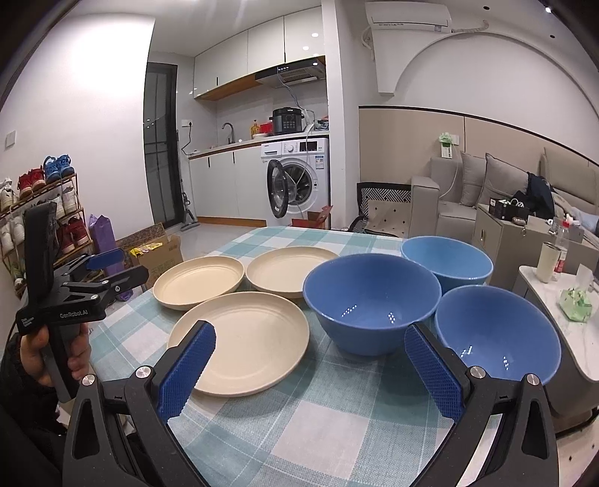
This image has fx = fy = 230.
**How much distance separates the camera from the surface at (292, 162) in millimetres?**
Depth: 1773 mm.

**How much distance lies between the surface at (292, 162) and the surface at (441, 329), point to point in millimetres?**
Roughly 1810 mm.

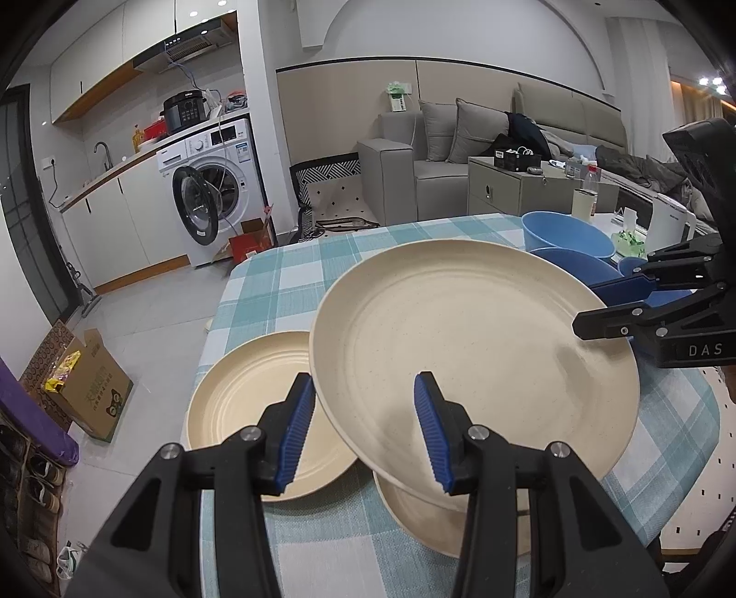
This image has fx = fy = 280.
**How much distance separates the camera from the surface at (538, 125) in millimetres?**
Depth: 1747 mm.

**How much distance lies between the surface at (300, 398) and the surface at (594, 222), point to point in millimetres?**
Roughly 1211 mm.

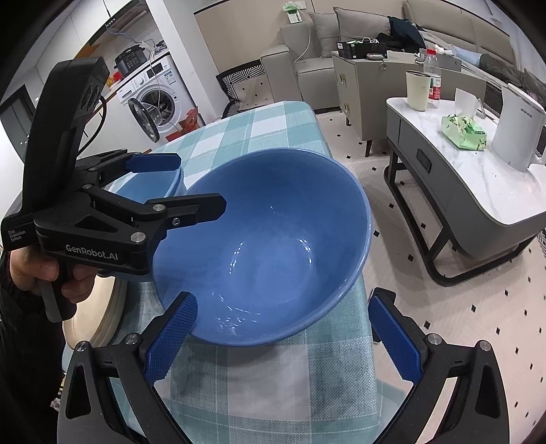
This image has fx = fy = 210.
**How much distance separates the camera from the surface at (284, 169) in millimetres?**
Depth: 190 mm.

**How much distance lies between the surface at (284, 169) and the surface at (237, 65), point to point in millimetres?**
Roughly 2126 mm.

